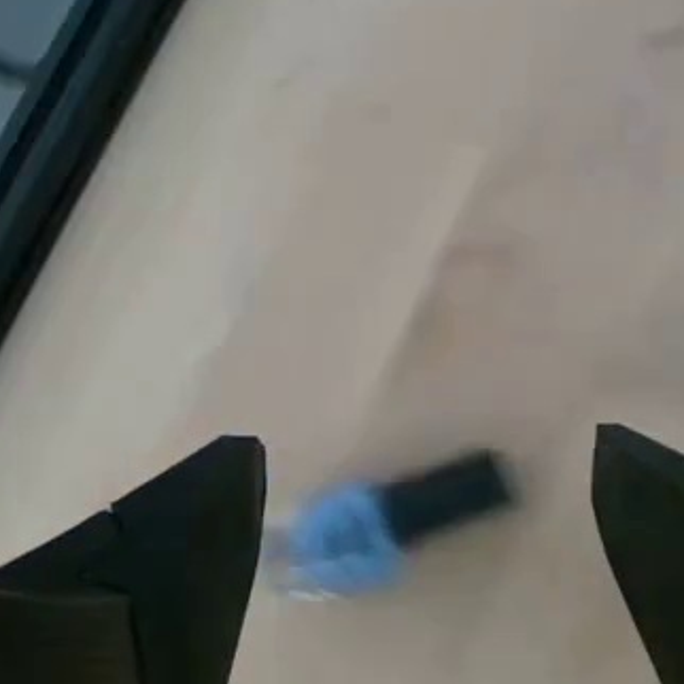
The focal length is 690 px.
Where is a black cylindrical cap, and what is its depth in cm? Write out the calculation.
Location: (434, 500)
Opposite edges: (388, 517), (504, 475)
Apparent span = √((504 − 388)² + (517 − 475)²) = 123 px
Real span ≈ 2.9 cm
Depth = focal length × real span / apparent span = 690 × 2.9 / 123 = 16.3 cm
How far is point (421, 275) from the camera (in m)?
0.186
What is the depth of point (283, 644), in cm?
17.2
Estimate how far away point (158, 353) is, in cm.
19.5
